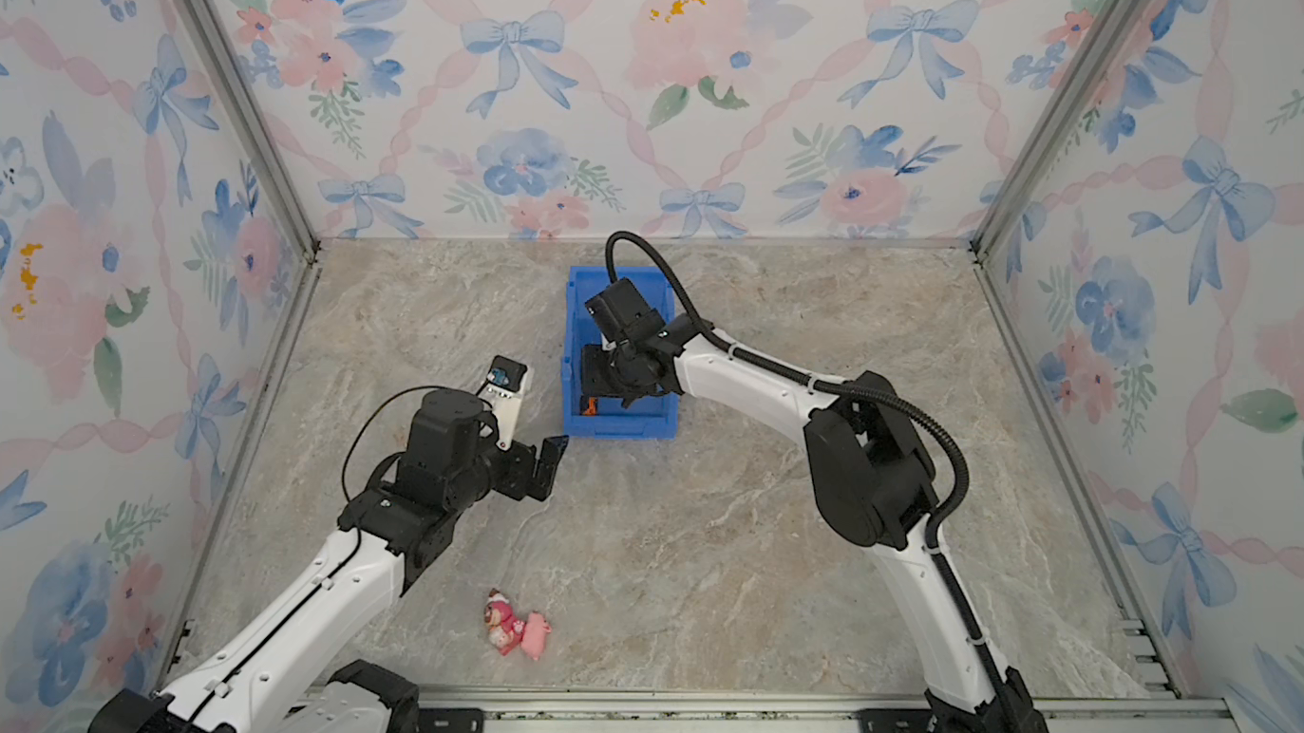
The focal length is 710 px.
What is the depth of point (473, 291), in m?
1.160
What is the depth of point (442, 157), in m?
1.126
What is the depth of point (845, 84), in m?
1.032
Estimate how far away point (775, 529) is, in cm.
91.2
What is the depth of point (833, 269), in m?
1.193
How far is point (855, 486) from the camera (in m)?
0.582
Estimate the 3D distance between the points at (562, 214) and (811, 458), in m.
0.730
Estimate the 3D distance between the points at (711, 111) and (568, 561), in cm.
67.1
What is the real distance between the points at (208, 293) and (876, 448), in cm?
87.2
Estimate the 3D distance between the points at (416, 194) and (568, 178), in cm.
25.9
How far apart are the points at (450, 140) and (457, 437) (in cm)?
61.7
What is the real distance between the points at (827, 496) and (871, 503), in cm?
3.8
